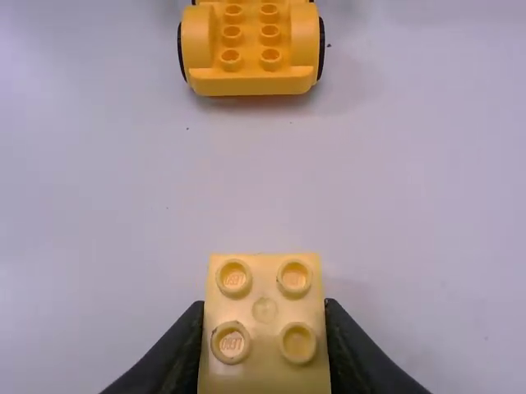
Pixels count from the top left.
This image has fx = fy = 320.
From the end effector fingertips to the block located at <265, 328> it is 1.3 cm.
